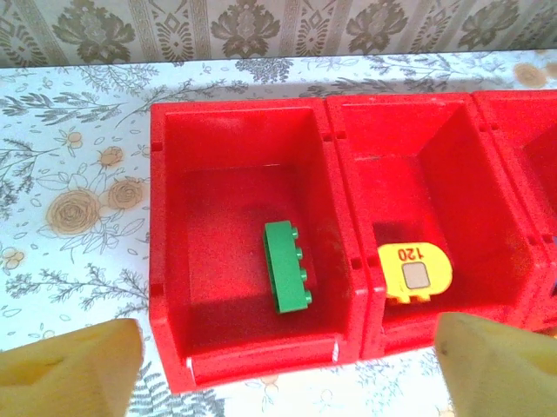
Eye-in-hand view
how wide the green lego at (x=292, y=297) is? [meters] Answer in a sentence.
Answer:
The green lego at (x=292, y=297) is approximately 0.022 meters in width.
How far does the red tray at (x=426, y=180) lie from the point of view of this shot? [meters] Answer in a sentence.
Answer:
The z-distance from the camera to the red tray at (x=426, y=180) is 0.314 meters.
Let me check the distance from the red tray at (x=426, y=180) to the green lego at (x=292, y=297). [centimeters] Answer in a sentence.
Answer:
The direct distance between the red tray at (x=426, y=180) and the green lego at (x=292, y=297) works out to 17.6 centimeters.
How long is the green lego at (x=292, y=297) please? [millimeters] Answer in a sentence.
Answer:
The actual length of the green lego at (x=292, y=297) is close to 64 millimeters.
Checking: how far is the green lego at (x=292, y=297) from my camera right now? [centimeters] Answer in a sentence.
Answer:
The green lego at (x=292, y=297) lies at roughly 23.0 centimeters from the camera.
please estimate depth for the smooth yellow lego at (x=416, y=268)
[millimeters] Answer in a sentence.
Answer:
The distance between the lens and the smooth yellow lego at (x=416, y=268) is 248 millimeters.
